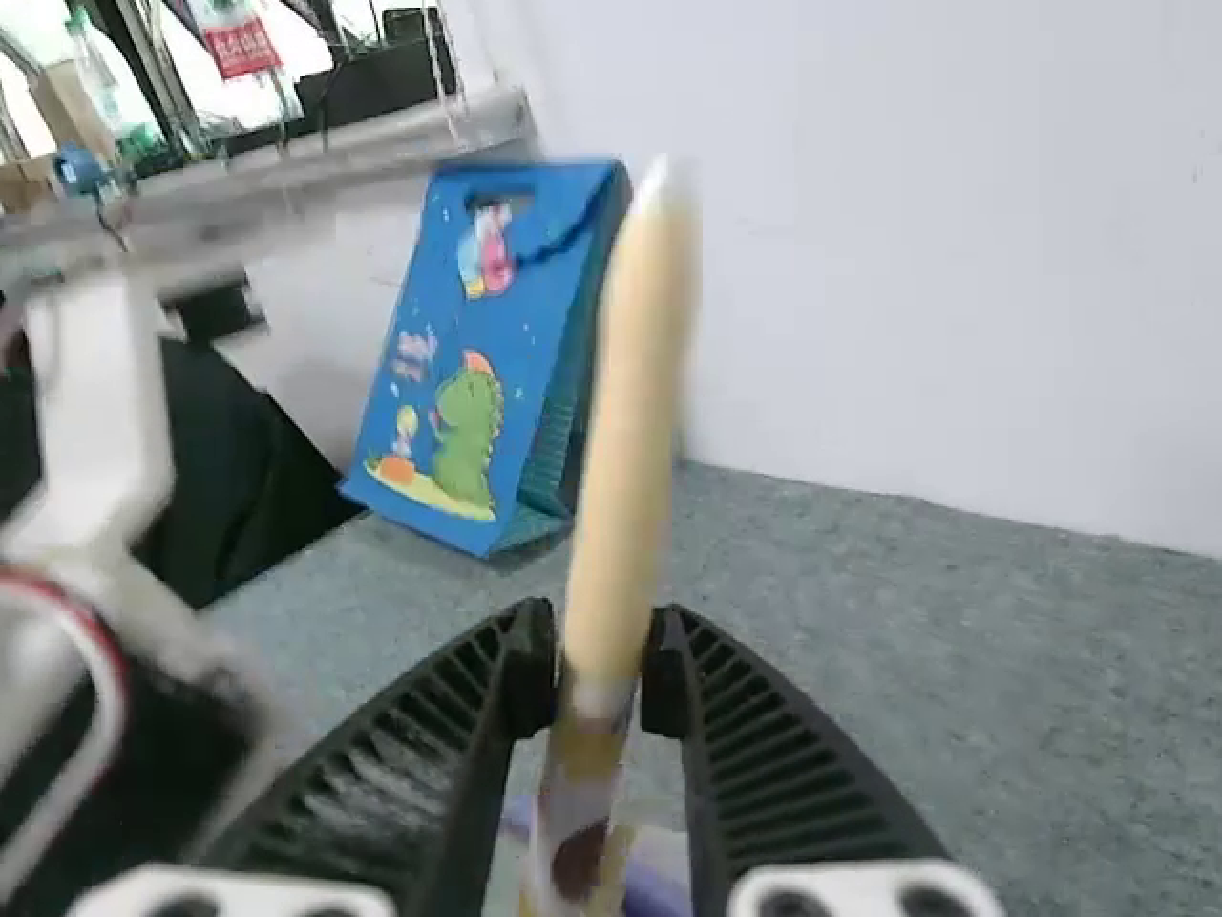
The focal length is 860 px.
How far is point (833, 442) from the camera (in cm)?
53.9
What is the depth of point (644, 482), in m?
0.11
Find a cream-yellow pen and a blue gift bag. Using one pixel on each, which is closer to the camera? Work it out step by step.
Cream-yellow pen: at (623, 478), depth ≈ 11.2 cm
Blue gift bag: at (487, 363), depth ≈ 58.8 cm
Depths: 11.2 < 58.8
Closer: cream-yellow pen
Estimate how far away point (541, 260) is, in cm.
56.7
